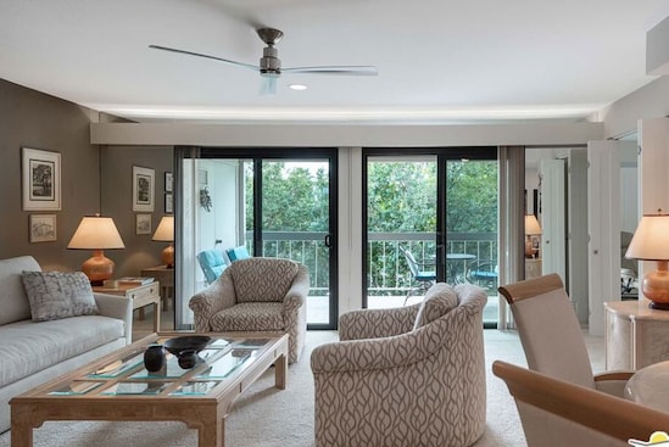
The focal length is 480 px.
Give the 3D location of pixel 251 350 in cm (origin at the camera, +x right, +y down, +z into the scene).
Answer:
(-53, 81, 310)

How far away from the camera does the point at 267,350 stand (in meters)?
3.08

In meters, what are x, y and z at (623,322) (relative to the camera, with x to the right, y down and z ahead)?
(1.88, 0.64, 3.08)

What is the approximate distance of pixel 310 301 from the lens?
5464 millimetres

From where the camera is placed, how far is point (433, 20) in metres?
2.69

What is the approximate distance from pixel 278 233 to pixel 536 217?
3676 millimetres

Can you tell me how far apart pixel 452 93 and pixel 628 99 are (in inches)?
62.7

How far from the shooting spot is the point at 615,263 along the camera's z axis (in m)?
4.59

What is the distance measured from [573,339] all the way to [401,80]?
2.63m

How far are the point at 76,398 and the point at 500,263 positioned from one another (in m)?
4.20

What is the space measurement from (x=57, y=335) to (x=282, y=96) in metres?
2.72

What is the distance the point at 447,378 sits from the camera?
8.12 ft

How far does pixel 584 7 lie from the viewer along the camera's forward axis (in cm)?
247

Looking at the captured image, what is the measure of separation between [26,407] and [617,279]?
189 inches

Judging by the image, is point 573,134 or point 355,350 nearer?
point 355,350

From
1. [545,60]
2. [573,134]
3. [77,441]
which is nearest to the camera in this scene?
[77,441]

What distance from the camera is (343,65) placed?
11.7ft

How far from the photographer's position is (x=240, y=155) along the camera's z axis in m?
5.35

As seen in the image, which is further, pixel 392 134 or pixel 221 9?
pixel 392 134

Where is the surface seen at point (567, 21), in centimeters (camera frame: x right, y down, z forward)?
(132, -115, 266)

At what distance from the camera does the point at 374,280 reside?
547 cm

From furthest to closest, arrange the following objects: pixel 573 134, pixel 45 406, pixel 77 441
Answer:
pixel 573 134 → pixel 77 441 → pixel 45 406
